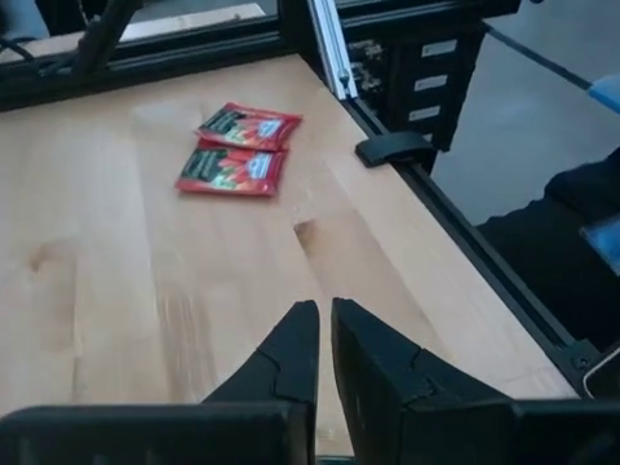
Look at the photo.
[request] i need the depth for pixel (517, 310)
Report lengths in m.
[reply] approx. 0.236 m
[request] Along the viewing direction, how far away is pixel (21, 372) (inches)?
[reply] approx. 8.2 in
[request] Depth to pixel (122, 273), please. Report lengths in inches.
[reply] approx. 10.0 in
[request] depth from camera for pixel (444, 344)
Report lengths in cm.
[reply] approx. 22.1 cm
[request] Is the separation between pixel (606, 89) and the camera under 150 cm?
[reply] yes
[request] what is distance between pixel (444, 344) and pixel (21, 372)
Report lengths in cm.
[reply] approx. 22.2 cm
